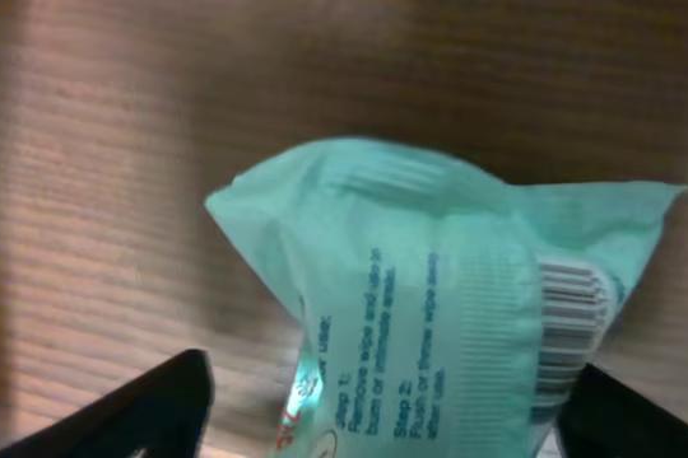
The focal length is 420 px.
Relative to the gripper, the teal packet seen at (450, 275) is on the right.
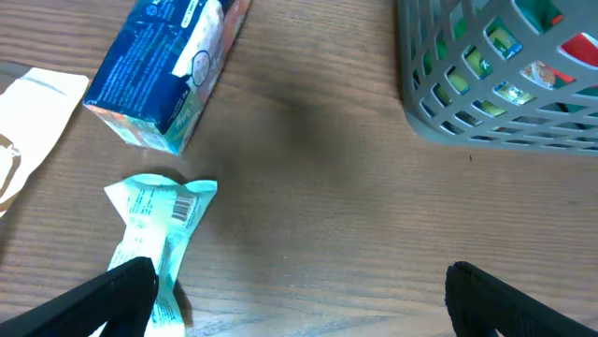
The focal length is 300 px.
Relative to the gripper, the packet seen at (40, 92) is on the left.
